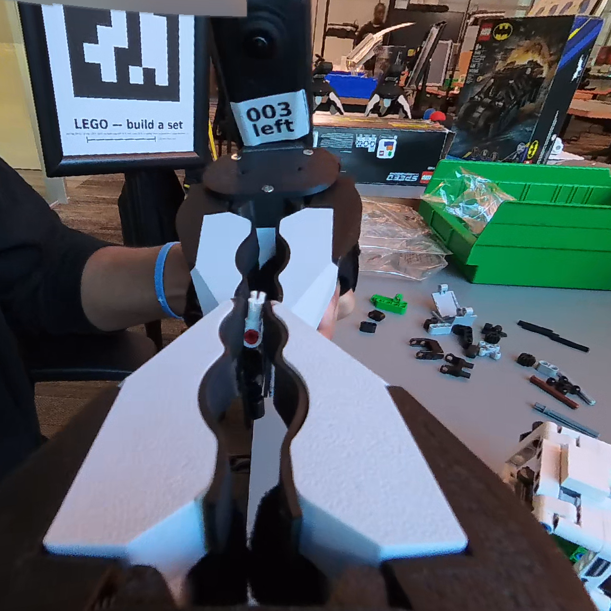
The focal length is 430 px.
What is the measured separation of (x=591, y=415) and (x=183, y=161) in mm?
603

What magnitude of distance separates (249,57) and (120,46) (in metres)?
0.449

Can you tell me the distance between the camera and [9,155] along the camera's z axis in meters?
3.146

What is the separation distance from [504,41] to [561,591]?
1.129 meters

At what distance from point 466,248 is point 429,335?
153 mm

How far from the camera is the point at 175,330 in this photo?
5.355 feet

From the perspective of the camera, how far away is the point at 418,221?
67.1cm

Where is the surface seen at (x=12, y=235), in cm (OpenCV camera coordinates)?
(-25.4, -5.9, 34.9)

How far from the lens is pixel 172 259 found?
37.4cm

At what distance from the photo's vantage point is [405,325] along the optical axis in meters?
0.439

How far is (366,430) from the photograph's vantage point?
8.4 cm

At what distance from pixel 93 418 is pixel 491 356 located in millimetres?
385

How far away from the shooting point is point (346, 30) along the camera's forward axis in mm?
4248

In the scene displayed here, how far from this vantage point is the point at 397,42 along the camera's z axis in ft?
10.218

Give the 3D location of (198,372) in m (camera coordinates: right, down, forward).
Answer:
(-0.025, 0.016, 0.096)

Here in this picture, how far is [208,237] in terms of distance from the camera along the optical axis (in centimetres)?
20.0

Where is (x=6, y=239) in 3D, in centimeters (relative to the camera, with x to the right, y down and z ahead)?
(-25.8, -5.5, 34.5)
